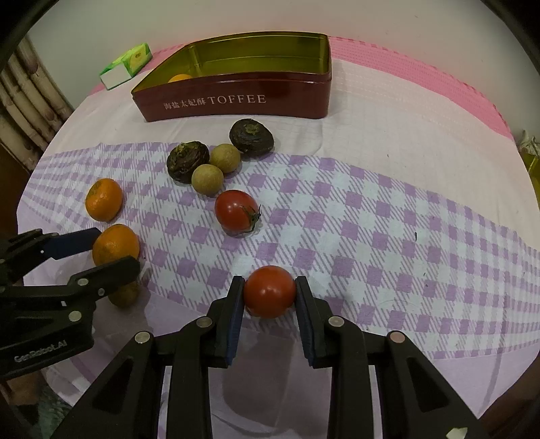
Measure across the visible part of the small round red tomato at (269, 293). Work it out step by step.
Actual size ≈ 2.9 cm
Endpoints: (269, 265), (269, 318)
Apparent size = 318 − 265 = 53 px
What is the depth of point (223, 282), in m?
0.134
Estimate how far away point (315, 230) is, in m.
0.139
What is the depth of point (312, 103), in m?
0.168
